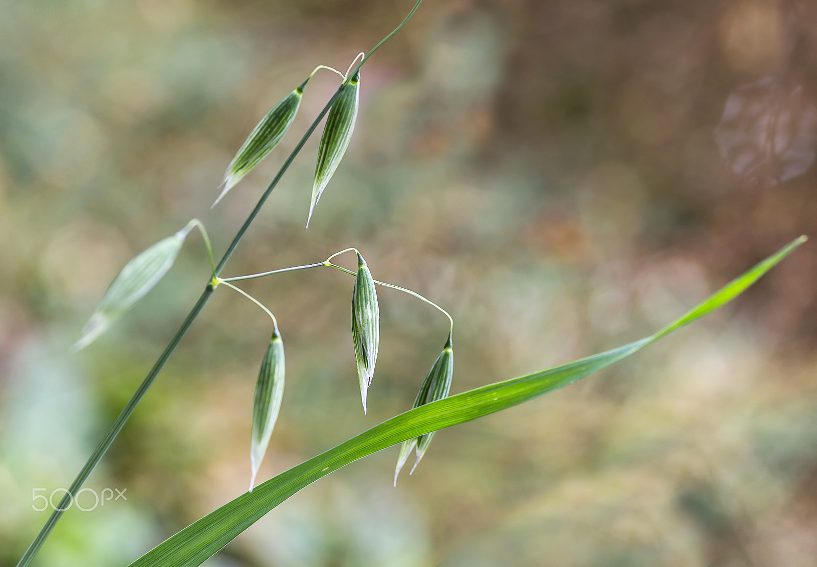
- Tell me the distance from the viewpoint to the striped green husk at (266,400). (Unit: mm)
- 94 mm
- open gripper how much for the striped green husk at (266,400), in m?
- 0.004 m
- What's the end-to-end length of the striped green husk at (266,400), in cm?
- 2.7 cm
